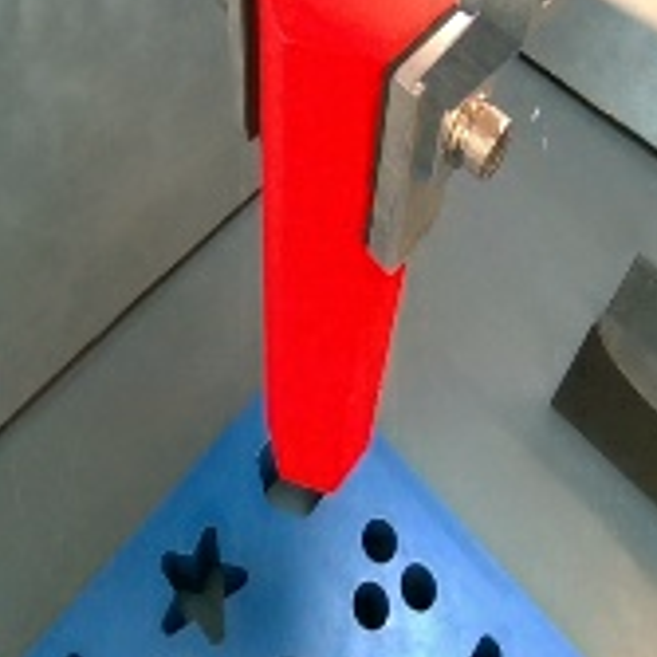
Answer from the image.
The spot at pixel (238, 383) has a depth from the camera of 43.2 cm.
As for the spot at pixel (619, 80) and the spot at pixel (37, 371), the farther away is the spot at pixel (619, 80).
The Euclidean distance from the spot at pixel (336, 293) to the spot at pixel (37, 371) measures 31.7 cm.
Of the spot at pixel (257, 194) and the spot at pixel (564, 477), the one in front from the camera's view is the spot at pixel (564, 477).
